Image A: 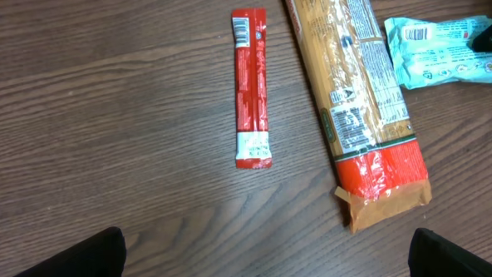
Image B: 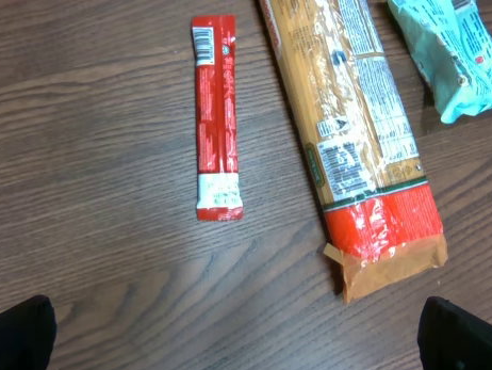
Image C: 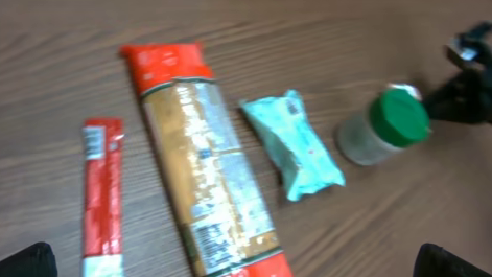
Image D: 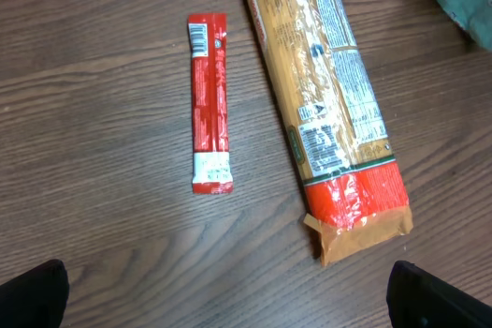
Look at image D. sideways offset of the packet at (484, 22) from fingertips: 245 millimeters to the right
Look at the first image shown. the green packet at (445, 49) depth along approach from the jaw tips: 216 millimeters
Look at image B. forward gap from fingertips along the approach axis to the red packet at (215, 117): 183 millimeters
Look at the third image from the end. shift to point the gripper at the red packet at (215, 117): 12 millimeters to the left, 9 millimeters up
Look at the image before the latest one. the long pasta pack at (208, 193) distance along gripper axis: 182 millimeters
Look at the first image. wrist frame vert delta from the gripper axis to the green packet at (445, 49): 41 millimeters up
